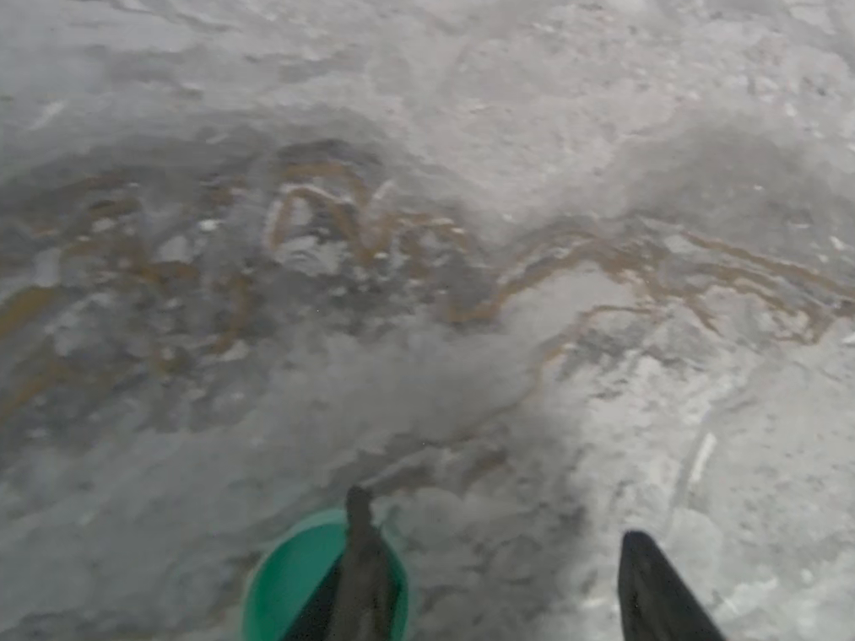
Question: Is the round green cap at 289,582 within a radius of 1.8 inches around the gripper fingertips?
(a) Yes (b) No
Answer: a

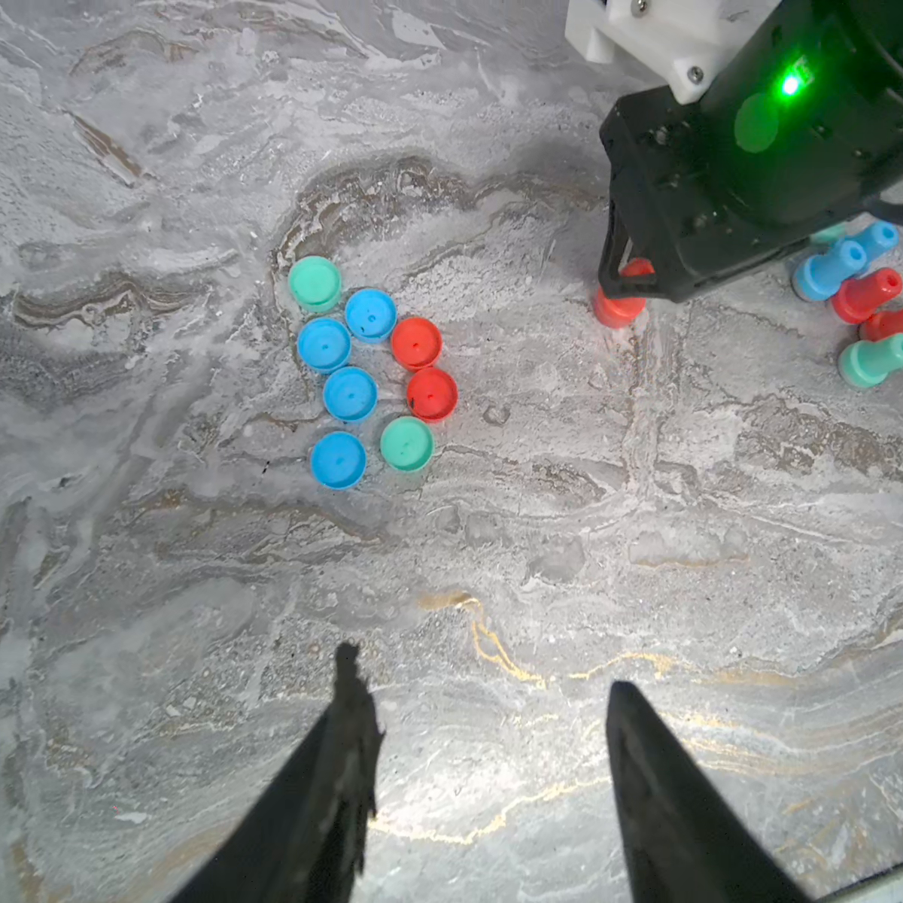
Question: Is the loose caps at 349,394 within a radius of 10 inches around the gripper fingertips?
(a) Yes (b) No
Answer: a

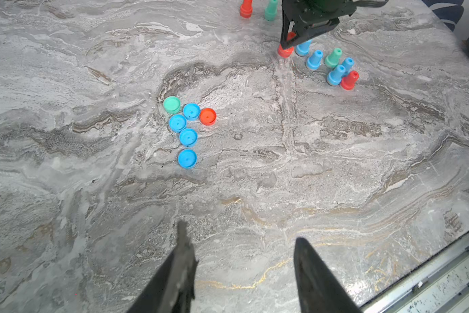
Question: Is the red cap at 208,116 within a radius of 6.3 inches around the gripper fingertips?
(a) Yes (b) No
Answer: b

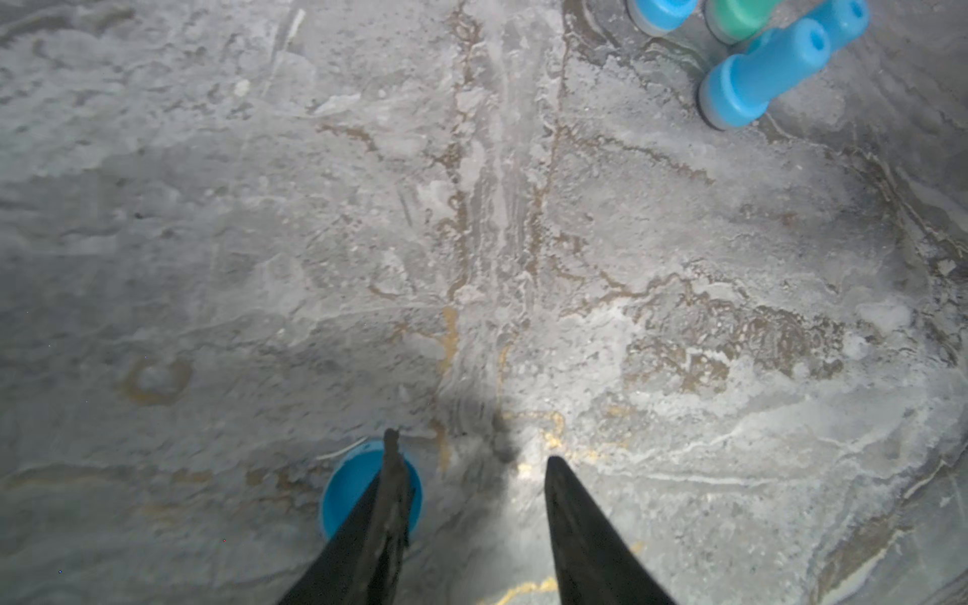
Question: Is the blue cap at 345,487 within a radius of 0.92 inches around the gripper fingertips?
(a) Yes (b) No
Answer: b

